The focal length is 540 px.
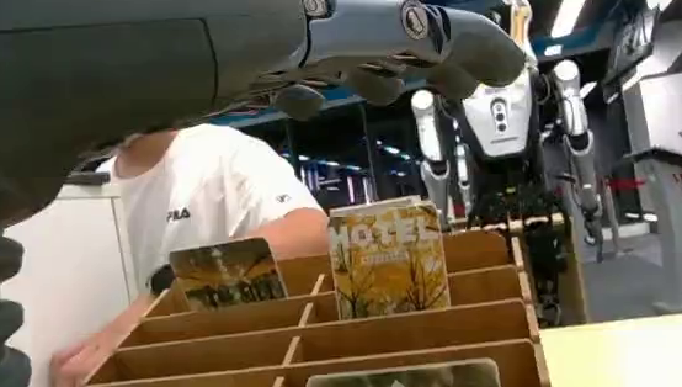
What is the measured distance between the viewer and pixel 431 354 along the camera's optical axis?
0.193 m

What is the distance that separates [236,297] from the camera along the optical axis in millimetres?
265

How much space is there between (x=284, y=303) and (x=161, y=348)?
6.1 cm

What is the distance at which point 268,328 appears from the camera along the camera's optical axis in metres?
0.263

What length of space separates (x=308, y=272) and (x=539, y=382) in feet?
0.467

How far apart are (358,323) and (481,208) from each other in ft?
6.937

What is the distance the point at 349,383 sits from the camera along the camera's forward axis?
0.144m

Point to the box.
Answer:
(411,329)

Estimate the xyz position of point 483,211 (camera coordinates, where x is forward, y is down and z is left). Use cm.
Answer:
(225.4, 7.7, -61.1)

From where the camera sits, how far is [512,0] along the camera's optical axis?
2.011 m

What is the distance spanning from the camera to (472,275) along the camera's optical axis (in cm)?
23.4

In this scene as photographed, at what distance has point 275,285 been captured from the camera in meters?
0.258

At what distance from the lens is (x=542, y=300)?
94.64 inches

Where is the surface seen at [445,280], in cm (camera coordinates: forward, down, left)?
(23.5, 3.9, -4.7)
